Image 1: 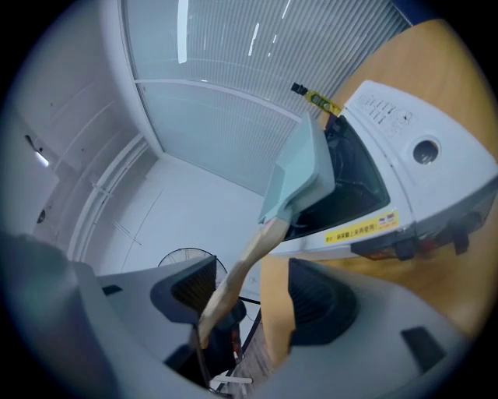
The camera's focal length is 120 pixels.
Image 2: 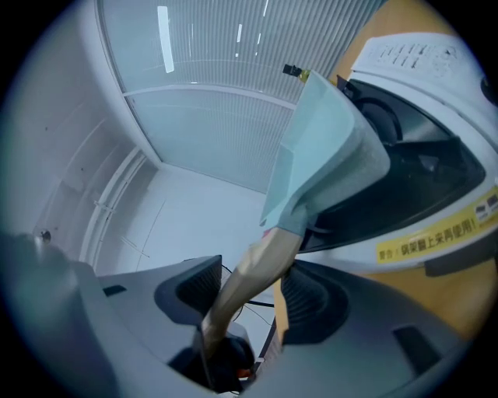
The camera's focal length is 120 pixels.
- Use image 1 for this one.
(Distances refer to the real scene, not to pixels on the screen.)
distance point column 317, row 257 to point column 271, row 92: 80 centimetres
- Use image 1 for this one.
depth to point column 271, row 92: 55 centimetres
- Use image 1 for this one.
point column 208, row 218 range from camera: 146 centimetres
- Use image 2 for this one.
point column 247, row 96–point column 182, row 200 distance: 147 centimetres
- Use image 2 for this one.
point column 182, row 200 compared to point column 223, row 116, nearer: point column 223, row 116
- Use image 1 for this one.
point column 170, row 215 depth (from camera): 142 centimetres
